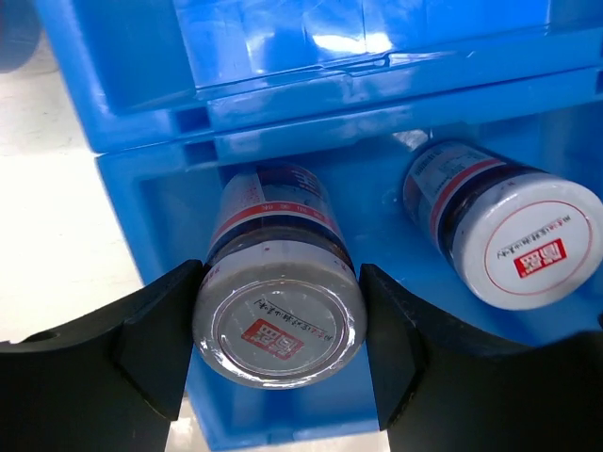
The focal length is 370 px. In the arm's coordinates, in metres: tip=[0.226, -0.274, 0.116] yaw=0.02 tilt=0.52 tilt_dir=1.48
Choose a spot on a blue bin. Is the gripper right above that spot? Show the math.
Blue bin: pixel (189, 89)
Going straight down, the gripper lands at: (281, 271)
Gap right in the image ≈ -0.048 m
Gap up in the image ≈ 0.068 m
Image right, in the arm's axes = (cos(yaw), sin(yaw)) = (cos(0.02), sin(0.02)) = (1.000, 0.020)
Image up, in the arm's axes = (-sin(yaw), cos(yaw)) = (-0.020, 1.000)
Move = gap right × image right + gap up × image up = -0.048 × (1.000, 0.020) + 0.068 × (-0.020, 1.000) = (-0.049, 0.067) m
Goal = tip + move = (0.226, -0.274) + (-0.049, 0.067) = (0.177, -0.207) m
Length of the move = √((-0.049)² + 0.067²) = 0.083 m
Lined up (within 0.02 m)? 0.083 ≥ 0.02, so no
